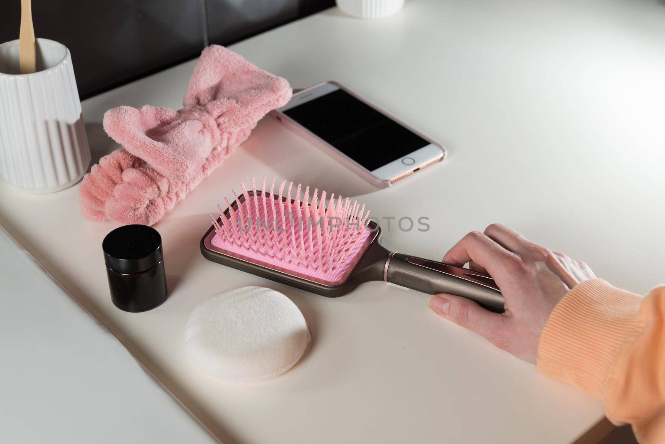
How far away from the viewer does the white smartphone sit? Tell me briefly. Answer: The white smartphone sits 0.811 m from the camera.
Do you think the ribbed cuff or the pink bow headband knot is closer to the camera? Use a full sentence. Answer: Of the ribbed cuff and the pink bow headband knot, the one in front from the camera's view is the ribbed cuff.
What distance is there between the black cosmetic jar at x=135, y=268 and the paddle hair brush at x=326, y=246? Use a full sentence. Answer: The straight-line distance between the black cosmetic jar at x=135, y=268 and the paddle hair brush at x=326, y=246 is 0.130 m.
Range to the spot at x=473, y=21? Use a full sentence. Answer: The picture puts the spot at x=473, y=21 at a depth of 1.021 m.
